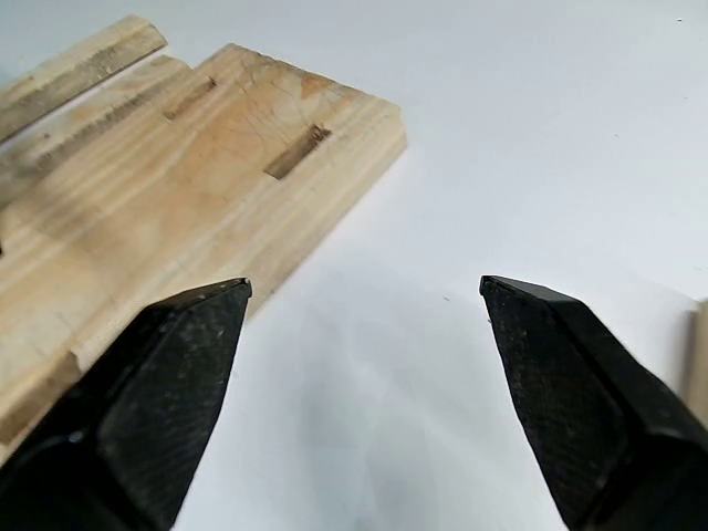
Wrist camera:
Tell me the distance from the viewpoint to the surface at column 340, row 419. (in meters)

0.13 m

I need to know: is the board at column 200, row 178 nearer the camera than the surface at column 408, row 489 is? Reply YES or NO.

NO

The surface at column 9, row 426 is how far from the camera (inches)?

5 in

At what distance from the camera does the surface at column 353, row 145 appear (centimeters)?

17 cm

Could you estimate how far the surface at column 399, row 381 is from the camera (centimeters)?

13 cm

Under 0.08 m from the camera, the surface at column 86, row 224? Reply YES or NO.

NO

